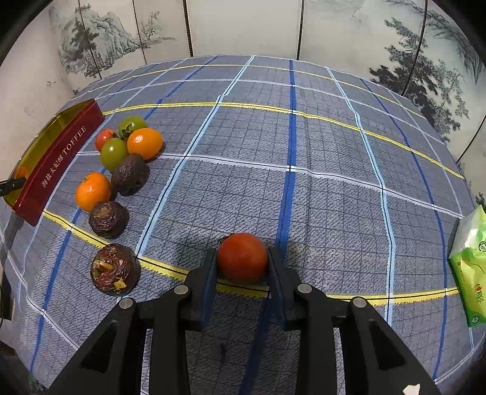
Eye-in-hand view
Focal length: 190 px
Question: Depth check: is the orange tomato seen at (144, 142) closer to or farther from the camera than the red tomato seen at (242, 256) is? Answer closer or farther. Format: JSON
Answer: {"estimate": "farther"}

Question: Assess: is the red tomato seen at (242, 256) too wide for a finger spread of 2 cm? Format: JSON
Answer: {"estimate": true}

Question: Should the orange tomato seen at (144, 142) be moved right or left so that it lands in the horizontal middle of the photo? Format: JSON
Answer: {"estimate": "right"}

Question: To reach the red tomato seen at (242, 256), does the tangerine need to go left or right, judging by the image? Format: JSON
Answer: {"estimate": "right"}

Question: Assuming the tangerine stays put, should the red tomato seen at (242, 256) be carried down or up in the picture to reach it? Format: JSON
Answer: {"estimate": "up"}

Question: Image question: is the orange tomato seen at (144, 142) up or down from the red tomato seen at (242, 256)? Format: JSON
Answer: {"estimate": "up"}

